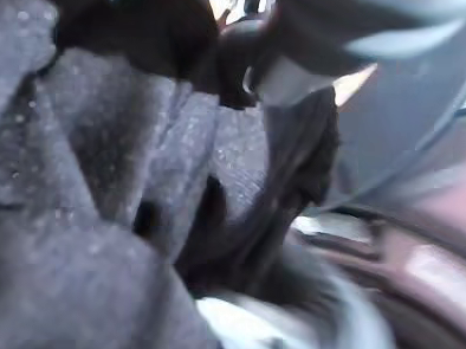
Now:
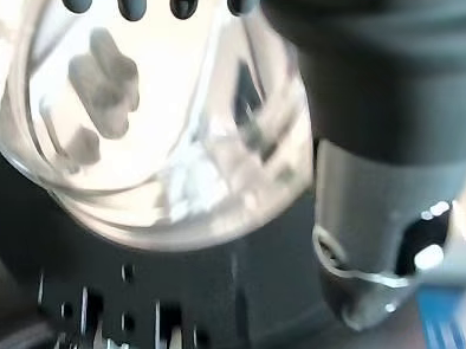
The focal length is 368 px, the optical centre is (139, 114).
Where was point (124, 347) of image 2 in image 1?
hidden
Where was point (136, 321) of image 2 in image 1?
hidden
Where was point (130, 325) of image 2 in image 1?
hidden
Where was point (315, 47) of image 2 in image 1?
on the gripper
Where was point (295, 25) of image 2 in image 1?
on the gripper
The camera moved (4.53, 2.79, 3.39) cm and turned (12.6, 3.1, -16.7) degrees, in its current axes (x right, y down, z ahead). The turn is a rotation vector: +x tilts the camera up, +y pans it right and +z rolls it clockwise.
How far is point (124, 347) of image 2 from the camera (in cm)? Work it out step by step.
Match in image 1: hidden, so can't triangulate
Depth by eye: about 25.4 cm
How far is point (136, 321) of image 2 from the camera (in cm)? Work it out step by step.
Match in image 1: hidden, so can't triangulate
Depth by eye: about 25.0 cm
